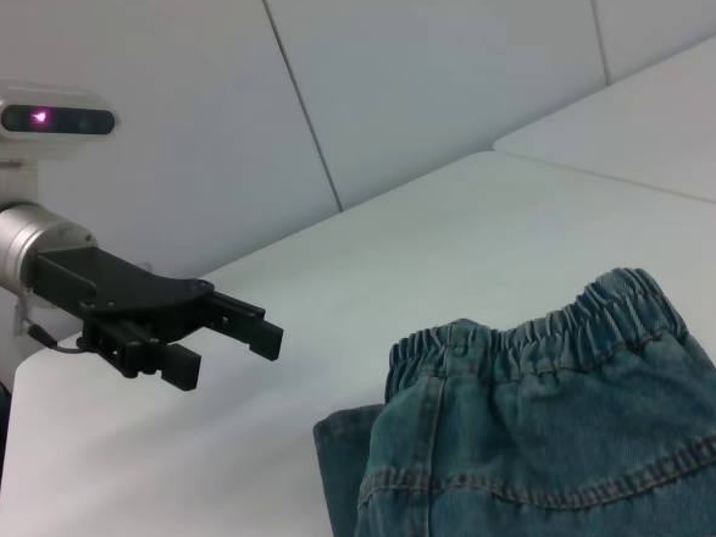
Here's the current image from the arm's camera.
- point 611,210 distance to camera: 25.2 inches
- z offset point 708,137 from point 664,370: 14.5 inches
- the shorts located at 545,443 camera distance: 14.1 inches
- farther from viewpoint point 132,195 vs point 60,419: point 132,195
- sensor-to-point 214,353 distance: 25.7 inches
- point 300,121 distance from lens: 33.1 inches
